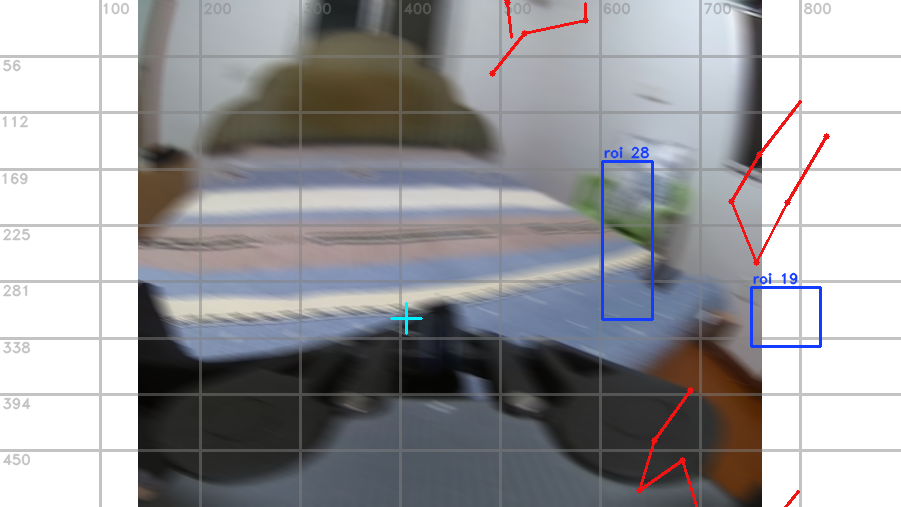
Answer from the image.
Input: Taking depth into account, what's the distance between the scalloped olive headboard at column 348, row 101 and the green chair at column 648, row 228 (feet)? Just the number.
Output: 6.1
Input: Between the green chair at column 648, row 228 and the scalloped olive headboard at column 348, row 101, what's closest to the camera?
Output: green chair
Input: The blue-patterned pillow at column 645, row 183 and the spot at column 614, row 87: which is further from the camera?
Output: spot at column 614, row 87
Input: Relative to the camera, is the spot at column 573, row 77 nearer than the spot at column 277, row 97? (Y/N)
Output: N
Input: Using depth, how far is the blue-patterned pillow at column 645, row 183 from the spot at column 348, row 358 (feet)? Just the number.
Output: 5.0
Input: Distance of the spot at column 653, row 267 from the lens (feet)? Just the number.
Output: 2.1
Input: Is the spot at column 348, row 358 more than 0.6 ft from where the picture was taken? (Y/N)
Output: N
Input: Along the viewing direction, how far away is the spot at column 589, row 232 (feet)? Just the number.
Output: 2.7
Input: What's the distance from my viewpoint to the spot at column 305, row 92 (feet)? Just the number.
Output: 5.0
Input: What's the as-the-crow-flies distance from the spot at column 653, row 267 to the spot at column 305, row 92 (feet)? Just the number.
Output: 6.6
